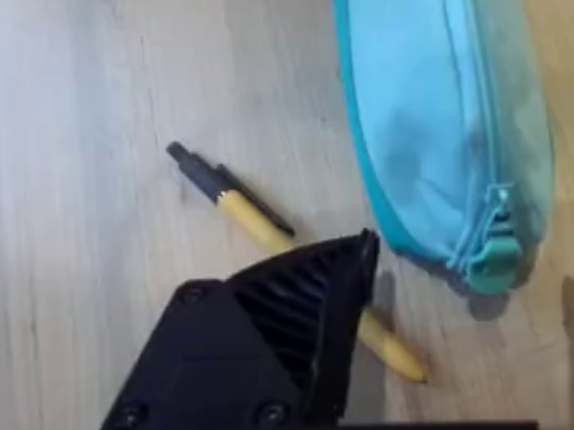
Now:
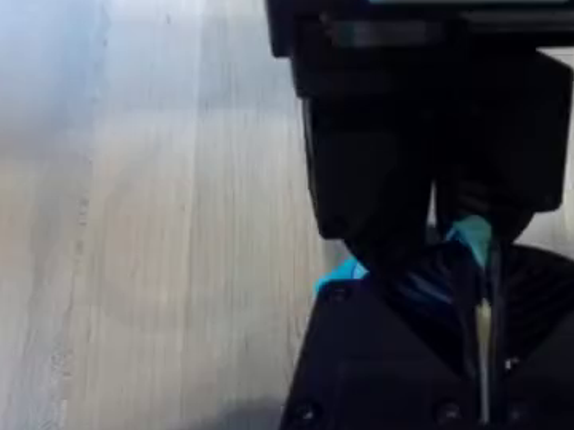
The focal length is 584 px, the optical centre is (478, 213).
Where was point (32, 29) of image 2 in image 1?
out of view
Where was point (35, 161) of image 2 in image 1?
out of view
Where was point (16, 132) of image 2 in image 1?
out of view
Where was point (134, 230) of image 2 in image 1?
out of view
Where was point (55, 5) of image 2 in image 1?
out of view
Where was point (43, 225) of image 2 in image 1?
out of view
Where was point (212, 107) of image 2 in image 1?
out of view
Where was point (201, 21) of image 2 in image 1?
out of view
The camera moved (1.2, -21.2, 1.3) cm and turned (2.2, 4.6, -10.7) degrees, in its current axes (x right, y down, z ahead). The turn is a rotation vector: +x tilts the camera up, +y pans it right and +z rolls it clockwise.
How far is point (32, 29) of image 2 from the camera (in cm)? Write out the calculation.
Match in image 1: out of view, so can't triangulate
Depth by eye ~ 29.8 cm
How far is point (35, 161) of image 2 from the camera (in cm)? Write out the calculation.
Match in image 1: out of view, so can't triangulate
Depth by eye ~ 28.2 cm
